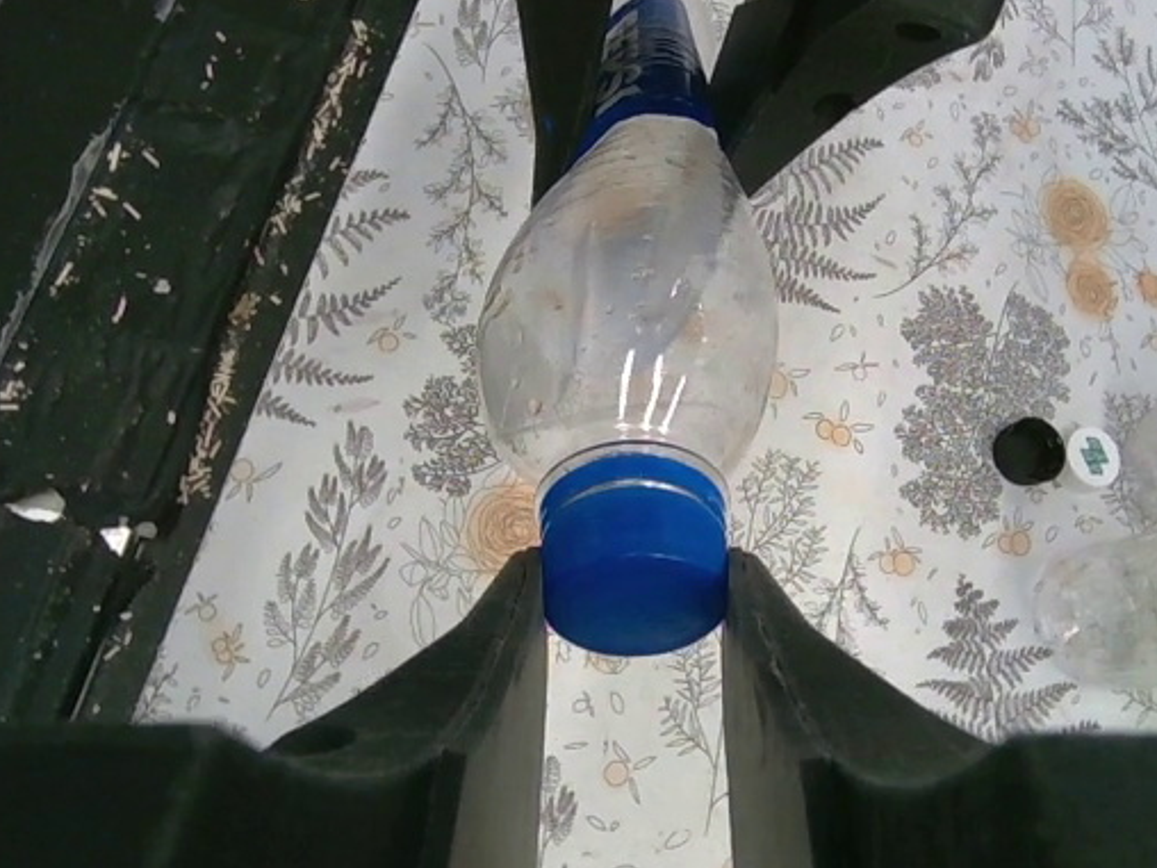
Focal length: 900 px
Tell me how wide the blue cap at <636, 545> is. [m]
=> About 0.028 m, judging by the image.
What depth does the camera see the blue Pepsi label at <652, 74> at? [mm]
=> I'd estimate 195 mm.
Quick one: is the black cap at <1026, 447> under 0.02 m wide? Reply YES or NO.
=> NO
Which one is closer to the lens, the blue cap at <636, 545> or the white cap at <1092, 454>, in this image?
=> The nearer one is the blue cap.
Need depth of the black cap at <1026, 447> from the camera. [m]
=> 0.408 m, roughly.
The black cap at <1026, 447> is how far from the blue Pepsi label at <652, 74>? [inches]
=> I get 11.2 in.
